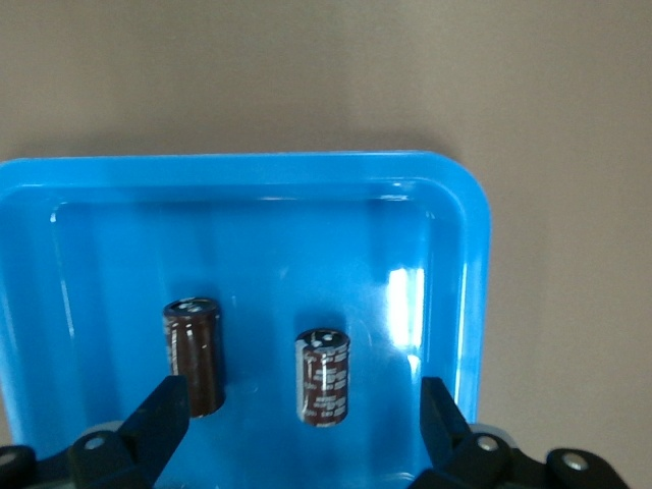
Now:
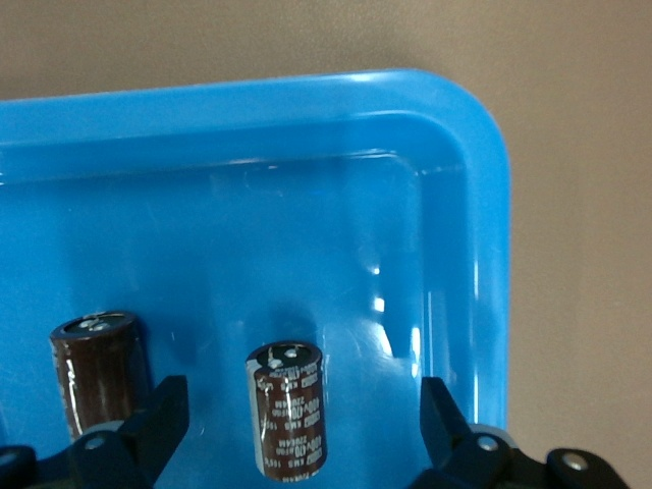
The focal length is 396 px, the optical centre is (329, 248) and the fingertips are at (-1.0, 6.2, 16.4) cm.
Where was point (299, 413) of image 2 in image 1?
[331, 379]
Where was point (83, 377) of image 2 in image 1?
[182, 343]
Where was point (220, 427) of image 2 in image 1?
[271, 386]
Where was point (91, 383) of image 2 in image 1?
[188, 348]
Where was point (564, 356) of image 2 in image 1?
[529, 354]
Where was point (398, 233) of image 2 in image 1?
[410, 256]
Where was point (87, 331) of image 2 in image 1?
[186, 311]
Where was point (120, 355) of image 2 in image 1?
[208, 329]
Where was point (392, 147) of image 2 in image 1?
[409, 197]
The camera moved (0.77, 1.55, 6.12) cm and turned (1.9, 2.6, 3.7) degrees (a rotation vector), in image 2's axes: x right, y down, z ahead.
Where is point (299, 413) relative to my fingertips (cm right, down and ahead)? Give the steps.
In image 1: (331, 379)
Lens distortion: small
With the camera's turn undone = (331, 379) rotated by (-1.9, -2.6, -3.7) degrees = (322, 394)
Parallax in x = 322 - 299 = 23 px
Pixels from centre = 322 - 329 = -7 px
Depth = (focal length * move right - pixels from centre * move ahead) / parallax = (396 * 0.77 - (-7) * 6.12) / 23 = (304.92 - (-42.84)) / 23 = 347.76 / 23 = 15.1 cm
Right of the camera = (x - centre x) * depth / focal length = (299 - 329) * 15.1 / 396 = -1.1 cm
Down from the camera = (y - centre y) * depth / focal length = (413 - 248) * 15.1 / 396 = 6.3 cm
From the fingertips = (right, down, depth) - fingertips = (-1.1, 6.3, 15.1) - (-1.0, 6.2, 16.4) = (-0.1, 0.1, -1.3) cm
Between the fingers? yes
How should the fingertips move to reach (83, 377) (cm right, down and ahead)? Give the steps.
In image 1: (182, 343)
Lens distortion: small
With the camera's turn undone = (182, 343) rotated by (-1.9, -2.6, -3.7) degrees = (167, 369)
Parallax in x = 167 - 83 = 84 px
Pixels from centre = 167 - 329 = -162 px
Depth = (focal length * move right - pixels from centre * move ahead) / parallax = (396 * 0.77 - (-162) * 6.12) / 84 = (304.92 - (-991.44)) / 84 = 1296.36 / 84 = 15.4 cm
Right of the camera ~ -9.7 cm
Down from the camera ~ 5.1 cm
From the fingertips = (right, down, depth) - fingertips = (-9.7, 5.1, 15.4) - (-1.0, 6.2, 16.4) = (-8.7, -1.1, -1.0) cm
Between the fingers? no
